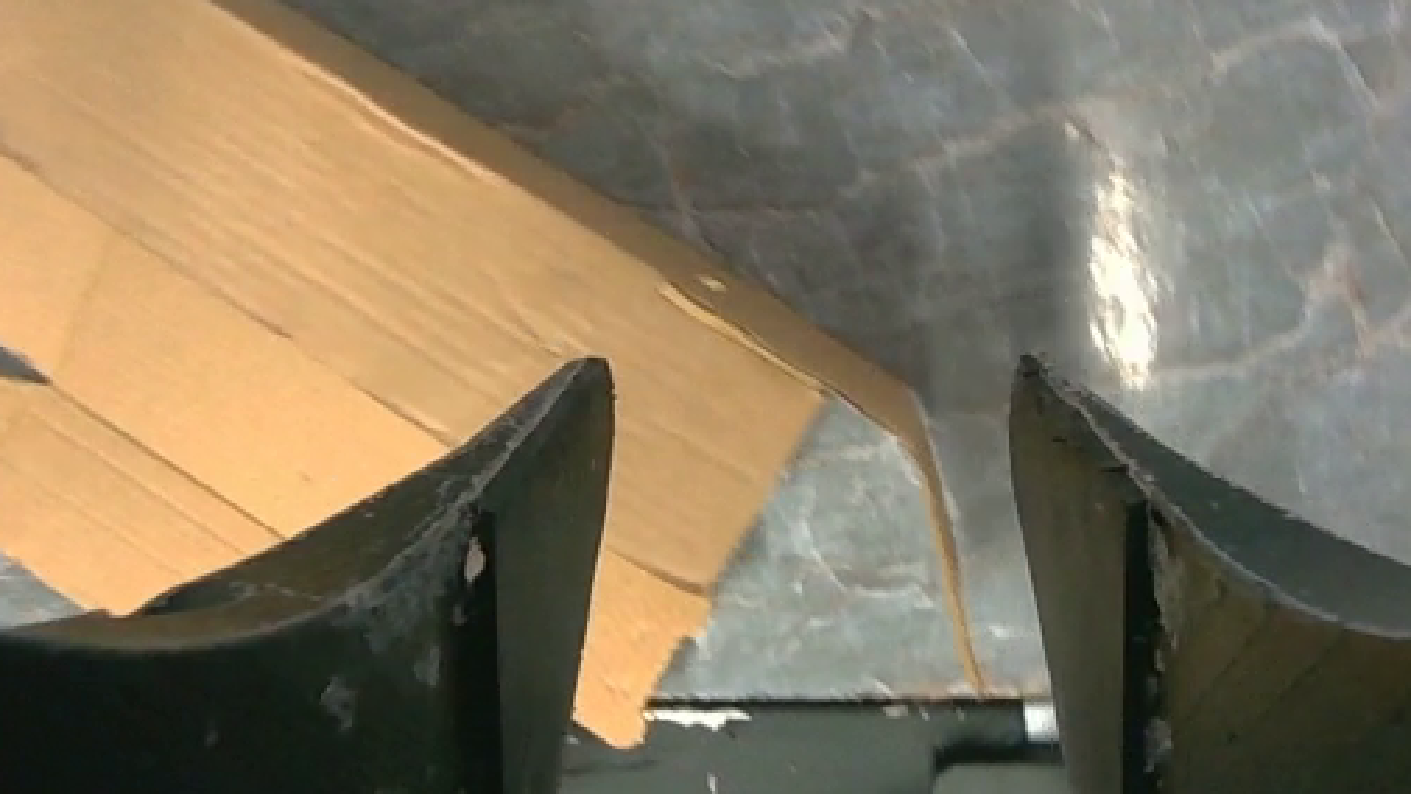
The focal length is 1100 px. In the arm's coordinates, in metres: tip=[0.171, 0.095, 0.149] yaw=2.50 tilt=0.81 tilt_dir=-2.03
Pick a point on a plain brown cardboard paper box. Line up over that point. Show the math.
Plain brown cardboard paper box: pixel (280, 278)
Where the gripper would land: (910, 278)
Offset right in the picture ≈ -0.112 m
Offset up in the picture ≈ 0.010 m
Picture right, in the arm's axes = (cos(yaw), sin(yaw)) = (cos(2.50), sin(2.50)) = (-0.801, 0.598)
Picture up, in the arm's axes = (-sin(yaw), cos(yaw)) = (-0.598, -0.801)
Move = offset right · picture right + offset up · picture up = -0.112 · (-0.801, 0.598) + 0.010 · (-0.598, -0.801) = (0.084, -0.075) m
New position = tip + move = (0.171, 0.095) + (0.084, -0.075) = (0.255, 0.020) m
Distance to move = √(0.084² + (-0.075)²) = 0.113 m
Lined up before the move (within 0.02 m)? 0.113 ≥ 0.02, so no
